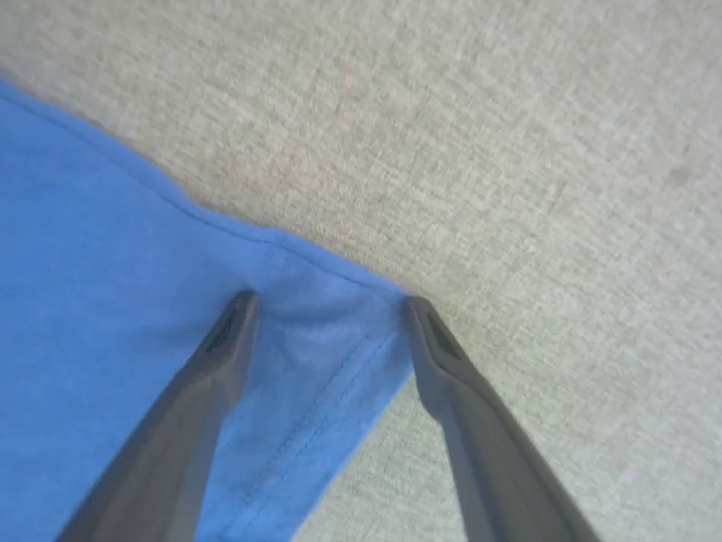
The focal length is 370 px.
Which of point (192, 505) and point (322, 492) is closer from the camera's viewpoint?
point (192, 505)

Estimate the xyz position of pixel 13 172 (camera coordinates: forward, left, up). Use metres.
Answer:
(0.073, 0.078, 0.022)

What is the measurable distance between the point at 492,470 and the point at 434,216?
5.7cm

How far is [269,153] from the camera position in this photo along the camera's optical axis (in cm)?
8.5

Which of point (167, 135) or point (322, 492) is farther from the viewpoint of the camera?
point (322, 492)

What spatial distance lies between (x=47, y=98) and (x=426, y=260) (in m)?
0.10

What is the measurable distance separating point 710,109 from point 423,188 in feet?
0.28

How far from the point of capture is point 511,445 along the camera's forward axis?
0.07 metres

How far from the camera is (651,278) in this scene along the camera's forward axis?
0.374 ft

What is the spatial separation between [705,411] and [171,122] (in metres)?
0.18

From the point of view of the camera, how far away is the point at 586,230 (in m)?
0.11

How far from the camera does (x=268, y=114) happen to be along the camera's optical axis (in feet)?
0.27

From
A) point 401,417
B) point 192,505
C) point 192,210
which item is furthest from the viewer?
point 401,417

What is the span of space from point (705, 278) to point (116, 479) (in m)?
0.16

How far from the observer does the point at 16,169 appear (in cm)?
7.3

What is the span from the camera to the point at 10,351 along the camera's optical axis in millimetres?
82

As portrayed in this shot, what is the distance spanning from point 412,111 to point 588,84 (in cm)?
4.6

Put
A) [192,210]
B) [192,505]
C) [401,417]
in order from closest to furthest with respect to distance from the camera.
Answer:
[192,505]
[192,210]
[401,417]

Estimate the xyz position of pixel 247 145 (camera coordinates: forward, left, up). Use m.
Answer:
(0.084, 0.026, 0.029)

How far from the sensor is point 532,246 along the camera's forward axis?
10.4cm

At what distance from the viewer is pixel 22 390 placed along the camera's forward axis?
3.32 inches

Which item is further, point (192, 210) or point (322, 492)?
point (322, 492)

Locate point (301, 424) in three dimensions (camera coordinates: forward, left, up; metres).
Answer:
(0.101, 0.016, -0.042)
